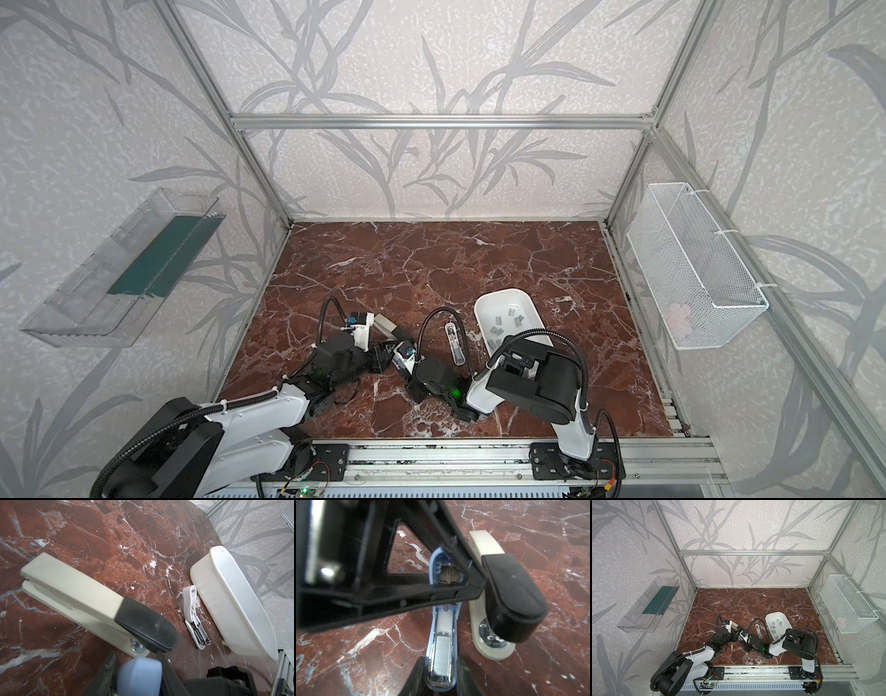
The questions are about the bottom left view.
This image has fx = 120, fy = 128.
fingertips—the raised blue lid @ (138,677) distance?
About 0.026 meters.

